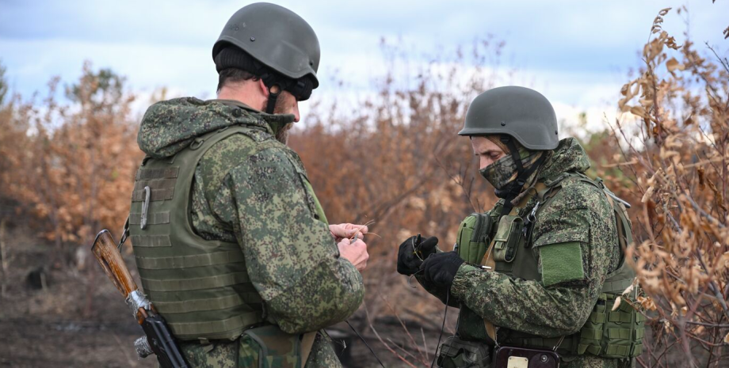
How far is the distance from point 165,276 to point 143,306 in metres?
0.20

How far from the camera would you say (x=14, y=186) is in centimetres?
1266

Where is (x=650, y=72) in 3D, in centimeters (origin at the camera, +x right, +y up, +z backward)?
(93, 36, -202)

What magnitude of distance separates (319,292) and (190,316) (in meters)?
0.49

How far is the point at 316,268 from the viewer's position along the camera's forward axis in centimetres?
203

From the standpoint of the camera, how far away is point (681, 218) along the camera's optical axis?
1.88 m

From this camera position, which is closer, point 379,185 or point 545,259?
point 545,259

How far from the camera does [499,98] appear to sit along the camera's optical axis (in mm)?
3135

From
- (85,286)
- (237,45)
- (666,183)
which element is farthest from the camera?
(85,286)

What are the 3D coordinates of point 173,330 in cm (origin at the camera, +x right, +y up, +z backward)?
(-69, -53, -224)

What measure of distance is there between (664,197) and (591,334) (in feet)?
2.37

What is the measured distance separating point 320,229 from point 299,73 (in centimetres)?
67

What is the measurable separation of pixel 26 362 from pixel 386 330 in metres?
4.07

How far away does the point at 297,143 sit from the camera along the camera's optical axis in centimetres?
1132

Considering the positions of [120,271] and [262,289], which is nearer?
[262,289]

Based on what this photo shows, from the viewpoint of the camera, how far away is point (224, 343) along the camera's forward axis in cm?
217

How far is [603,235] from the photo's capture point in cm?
266

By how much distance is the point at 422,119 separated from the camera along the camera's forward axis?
9266 millimetres

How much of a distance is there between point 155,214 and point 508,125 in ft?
5.59

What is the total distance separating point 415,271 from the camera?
309 cm

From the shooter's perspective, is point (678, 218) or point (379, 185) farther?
point (379, 185)

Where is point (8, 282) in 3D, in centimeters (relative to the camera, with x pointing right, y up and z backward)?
(-579, -160, -1009)

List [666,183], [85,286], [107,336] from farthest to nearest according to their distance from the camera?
[85,286]
[107,336]
[666,183]
